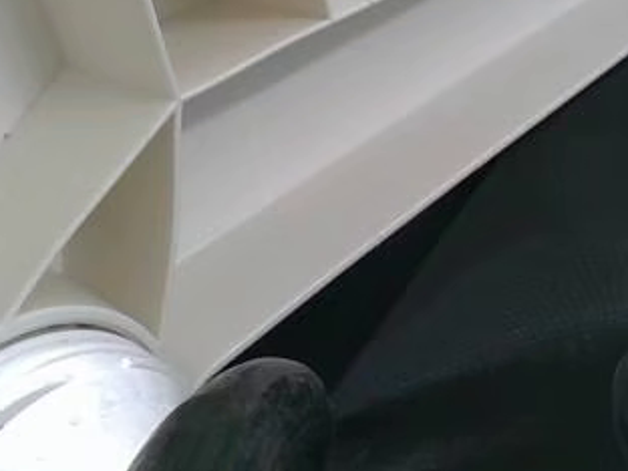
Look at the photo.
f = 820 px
How far back from point (502, 443) is point (363, 208) along the optical axis?
Answer: Roughly 0.044m farther from the camera.
quick check: point (379, 319) or point (19, 101) closer to cam?
Answer: Point (19, 101) is closer to the camera.
Distance of point (598, 149) from the lens?
Answer: 0.213m, roughly.
Camera-to-point (105, 441) range?
Answer: Point (105, 441) sits about 0.092m away.
distance from camera to point (409, 421)?
Answer: It's roughly 0.151m from the lens.
